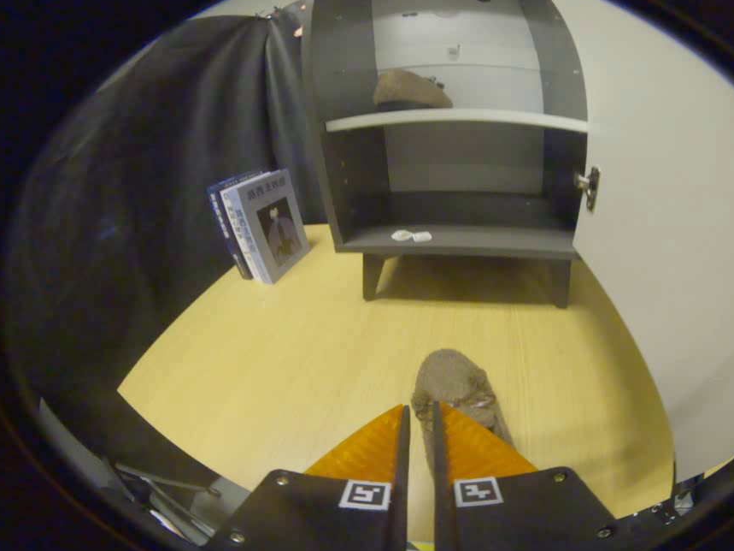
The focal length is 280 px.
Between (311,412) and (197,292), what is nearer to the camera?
(311,412)

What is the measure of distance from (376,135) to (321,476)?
613 mm

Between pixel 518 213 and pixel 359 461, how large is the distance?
50.5 cm

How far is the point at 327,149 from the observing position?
34.1 cm

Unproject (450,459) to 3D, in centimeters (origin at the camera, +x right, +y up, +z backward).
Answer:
(2.8, -7.9, -8.1)

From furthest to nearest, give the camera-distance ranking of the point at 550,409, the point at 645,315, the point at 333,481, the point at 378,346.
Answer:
the point at 378,346 → the point at 550,409 → the point at 645,315 → the point at 333,481

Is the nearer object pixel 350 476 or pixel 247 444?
pixel 350 476

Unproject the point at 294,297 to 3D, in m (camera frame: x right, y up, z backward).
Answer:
(-0.149, -0.048, -0.555)

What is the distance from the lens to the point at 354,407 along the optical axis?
0.308 meters

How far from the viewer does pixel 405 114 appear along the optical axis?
282 millimetres

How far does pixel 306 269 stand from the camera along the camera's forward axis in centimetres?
65.6

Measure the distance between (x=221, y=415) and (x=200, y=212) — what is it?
2.082ft

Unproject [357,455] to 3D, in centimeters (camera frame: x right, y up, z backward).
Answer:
(-0.8, -7.9, -8.8)

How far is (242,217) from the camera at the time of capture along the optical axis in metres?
0.522

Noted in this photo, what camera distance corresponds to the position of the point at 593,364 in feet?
0.877

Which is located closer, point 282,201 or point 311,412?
point 311,412

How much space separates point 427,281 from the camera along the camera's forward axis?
20.43 inches

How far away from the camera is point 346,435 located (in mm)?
272

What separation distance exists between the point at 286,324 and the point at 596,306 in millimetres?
547

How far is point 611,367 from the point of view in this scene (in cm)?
25.2

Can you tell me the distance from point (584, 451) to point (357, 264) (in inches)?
22.76

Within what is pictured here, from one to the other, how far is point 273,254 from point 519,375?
0.549m

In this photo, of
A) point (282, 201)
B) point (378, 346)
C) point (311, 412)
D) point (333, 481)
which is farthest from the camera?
point (282, 201)
